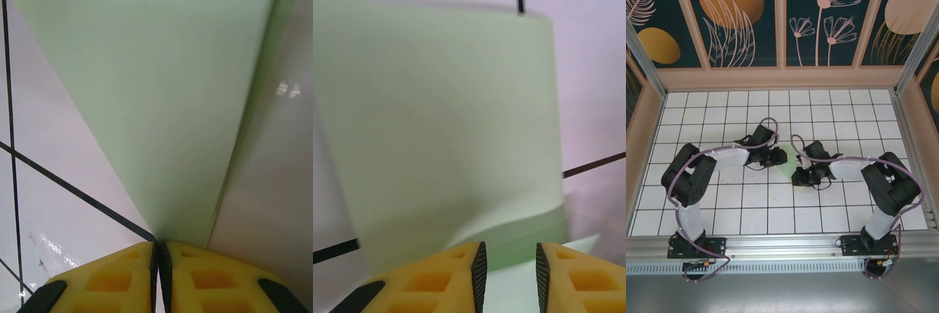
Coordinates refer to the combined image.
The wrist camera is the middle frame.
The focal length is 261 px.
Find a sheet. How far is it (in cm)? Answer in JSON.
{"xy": [443, 130], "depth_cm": 10.1}
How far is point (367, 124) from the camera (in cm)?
8.5
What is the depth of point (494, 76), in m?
0.110
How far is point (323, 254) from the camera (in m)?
0.083
